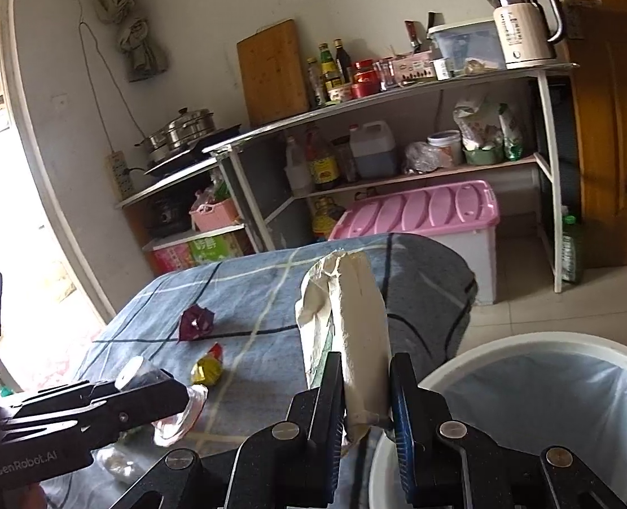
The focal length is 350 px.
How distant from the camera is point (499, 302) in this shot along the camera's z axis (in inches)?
40.21

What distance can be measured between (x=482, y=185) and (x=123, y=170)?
157.7 cm

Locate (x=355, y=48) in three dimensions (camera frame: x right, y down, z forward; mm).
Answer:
(141, -837, 1227)

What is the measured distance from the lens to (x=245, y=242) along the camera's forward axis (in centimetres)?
151.3

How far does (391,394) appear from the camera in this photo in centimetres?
10.0

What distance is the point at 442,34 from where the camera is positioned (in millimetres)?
907

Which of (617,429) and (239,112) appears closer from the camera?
(617,429)

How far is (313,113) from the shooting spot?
0.988 meters

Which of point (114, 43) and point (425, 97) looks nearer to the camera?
point (425, 97)

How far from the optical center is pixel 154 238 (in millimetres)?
1606

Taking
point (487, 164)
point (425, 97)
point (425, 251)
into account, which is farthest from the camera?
point (425, 97)

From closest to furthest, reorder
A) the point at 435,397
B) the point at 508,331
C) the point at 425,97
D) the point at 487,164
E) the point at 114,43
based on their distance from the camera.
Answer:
the point at 435,397
the point at 508,331
the point at 487,164
the point at 425,97
the point at 114,43

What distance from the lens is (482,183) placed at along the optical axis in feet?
3.678

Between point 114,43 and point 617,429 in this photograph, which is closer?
point 617,429

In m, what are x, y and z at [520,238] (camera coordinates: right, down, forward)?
(0.867, -0.081, 1.286)

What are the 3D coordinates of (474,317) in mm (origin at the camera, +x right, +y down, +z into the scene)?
(510, 199, 1011)

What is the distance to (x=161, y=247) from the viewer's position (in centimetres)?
153.2

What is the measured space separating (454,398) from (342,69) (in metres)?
1.309

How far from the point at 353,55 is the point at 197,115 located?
683mm

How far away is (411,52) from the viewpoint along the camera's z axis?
1.151m

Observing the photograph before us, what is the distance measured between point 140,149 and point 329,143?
0.997 meters

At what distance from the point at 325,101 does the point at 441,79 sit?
59.7 cm

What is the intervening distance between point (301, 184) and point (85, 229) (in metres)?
1.011
